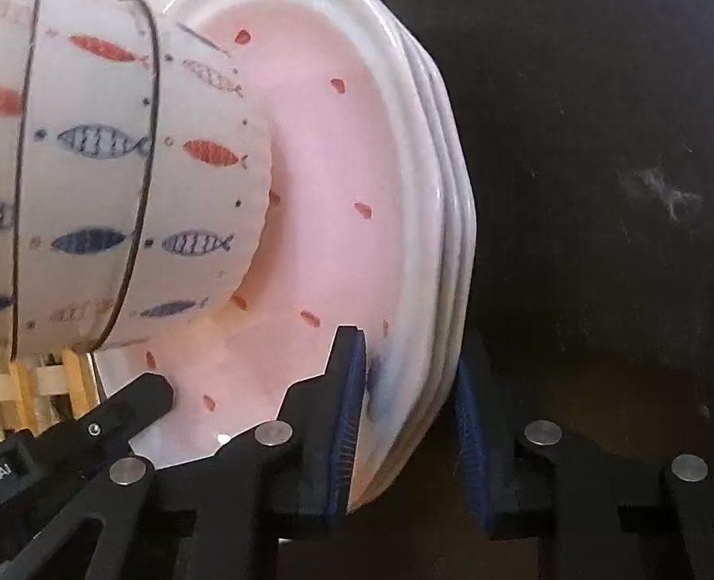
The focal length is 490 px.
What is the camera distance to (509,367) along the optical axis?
135 millimetres

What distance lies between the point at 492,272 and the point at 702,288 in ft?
0.195

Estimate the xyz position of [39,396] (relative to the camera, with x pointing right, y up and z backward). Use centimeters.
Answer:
(-110.9, -40.8, -141.0)

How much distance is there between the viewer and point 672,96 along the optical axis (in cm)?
9.7

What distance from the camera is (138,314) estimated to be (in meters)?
0.121

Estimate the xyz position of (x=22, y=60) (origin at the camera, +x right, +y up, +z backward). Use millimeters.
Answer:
(-70, 42, -73)

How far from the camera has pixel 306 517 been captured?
71 millimetres

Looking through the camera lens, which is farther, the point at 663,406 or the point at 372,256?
the point at 372,256

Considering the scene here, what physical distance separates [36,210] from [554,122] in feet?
0.423

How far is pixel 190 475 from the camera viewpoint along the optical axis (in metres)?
0.077

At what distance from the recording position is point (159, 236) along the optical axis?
11.1 centimetres

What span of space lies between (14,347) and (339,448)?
0.266 ft

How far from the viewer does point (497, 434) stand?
81mm

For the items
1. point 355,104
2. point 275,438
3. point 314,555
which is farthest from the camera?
point 314,555

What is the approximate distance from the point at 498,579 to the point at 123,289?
0.147m

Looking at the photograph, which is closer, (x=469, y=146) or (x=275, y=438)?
(x=275, y=438)

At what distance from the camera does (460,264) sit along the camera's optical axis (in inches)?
4.16

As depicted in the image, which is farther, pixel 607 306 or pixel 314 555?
pixel 314 555

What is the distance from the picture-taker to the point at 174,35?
0.111 meters

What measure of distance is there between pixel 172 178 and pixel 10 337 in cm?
5.6

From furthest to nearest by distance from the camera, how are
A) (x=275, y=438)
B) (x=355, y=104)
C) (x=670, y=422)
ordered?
(x=355, y=104) → (x=670, y=422) → (x=275, y=438)

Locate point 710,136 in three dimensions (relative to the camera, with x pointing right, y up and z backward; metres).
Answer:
(0.087, 0.035, -0.092)

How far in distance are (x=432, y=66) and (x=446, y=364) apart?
72mm
